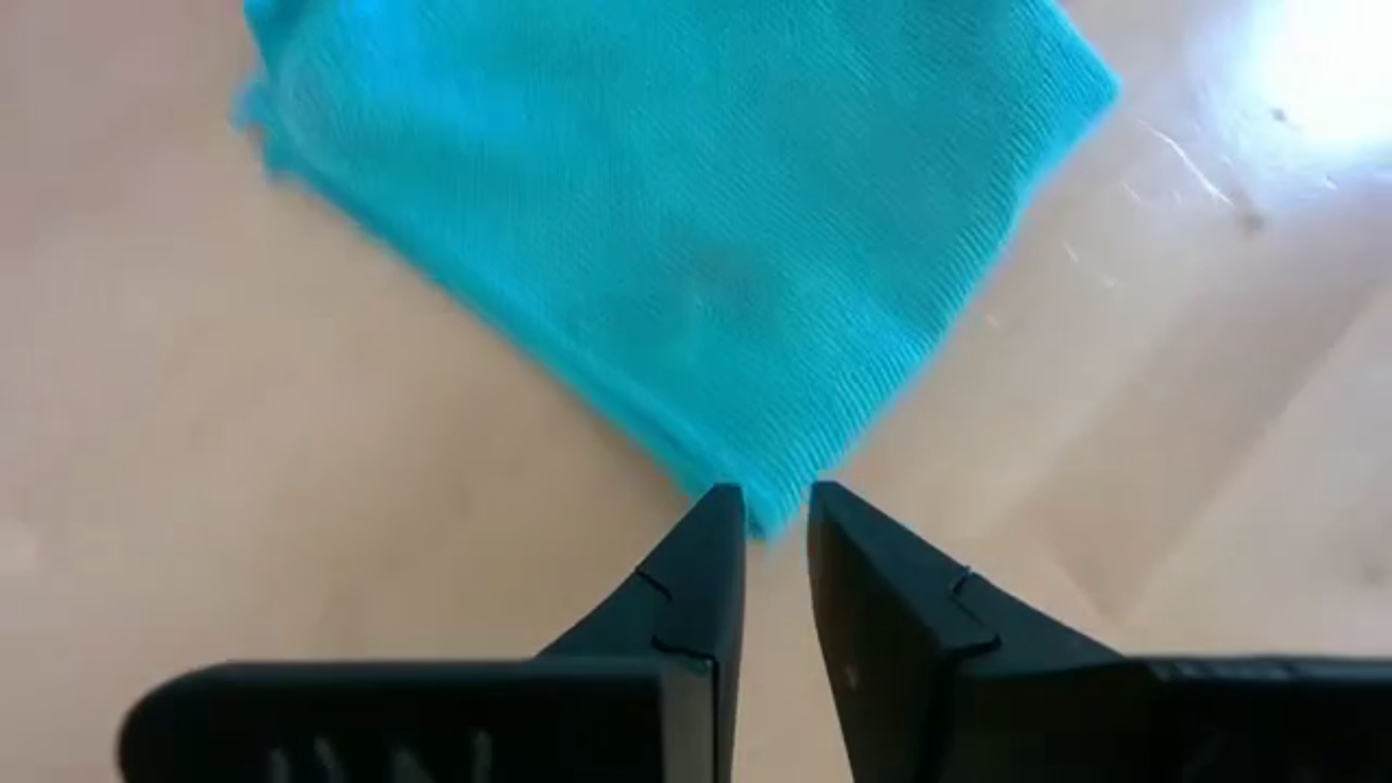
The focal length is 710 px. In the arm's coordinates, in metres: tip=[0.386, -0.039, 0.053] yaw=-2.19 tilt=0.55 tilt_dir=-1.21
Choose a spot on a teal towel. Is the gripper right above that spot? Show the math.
Teal towel: pixel (703, 183)
Where the gripper would land: (665, 504)
Gap right in the picture: about 0.003 m
Gap up in the picture: about 0.071 m
Picture right, in the arm's axes = (cos(yaw), sin(yaw)) = (cos(-2.19), sin(-2.19)) = (-0.580, -0.814)
Picture up, in the arm's axes = (-sin(yaw), cos(yaw)) = (0.814, -0.580)
Move = gap right * picture right + gap up * picture up = 0.003 * (-0.580, -0.814) + 0.071 * (0.814, -0.580) = (0.056, -0.044) m
Target = tip + move = (0.386, -0.039) + (0.056, -0.044) = (0.442, -0.083) m
Distance to move = sqrt(0.056^2 + (-0.044)^2) = 0.071 m
Lined up (within 0.02 m)? 0.071 >= 0.02, so no
